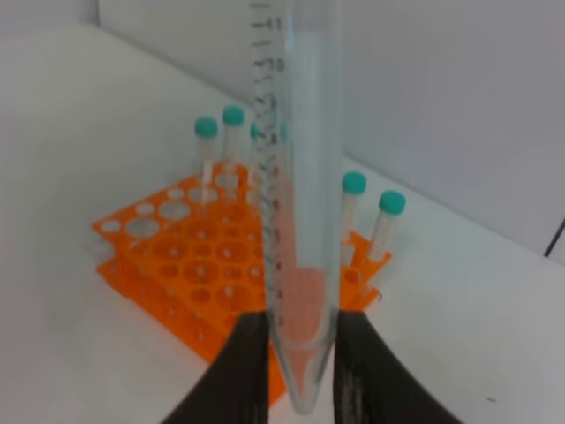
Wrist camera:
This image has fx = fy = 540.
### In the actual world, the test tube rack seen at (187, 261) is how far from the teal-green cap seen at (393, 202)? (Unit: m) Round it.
0.17 m.

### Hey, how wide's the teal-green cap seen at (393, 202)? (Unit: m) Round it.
0.02 m.

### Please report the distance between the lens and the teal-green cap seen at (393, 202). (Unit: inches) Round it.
17 in.

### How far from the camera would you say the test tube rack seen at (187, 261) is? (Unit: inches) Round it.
17 in.

